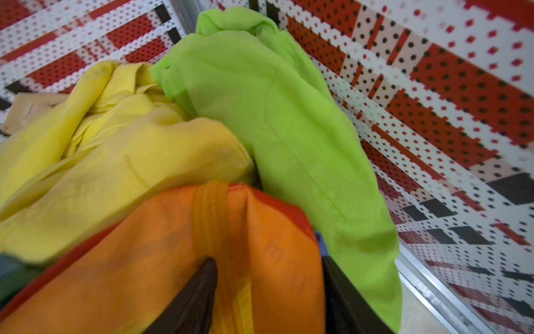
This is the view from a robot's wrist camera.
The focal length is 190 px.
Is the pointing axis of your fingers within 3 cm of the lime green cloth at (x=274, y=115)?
No
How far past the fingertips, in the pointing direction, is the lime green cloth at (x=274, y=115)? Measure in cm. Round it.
10
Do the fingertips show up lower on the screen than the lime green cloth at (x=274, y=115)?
Yes
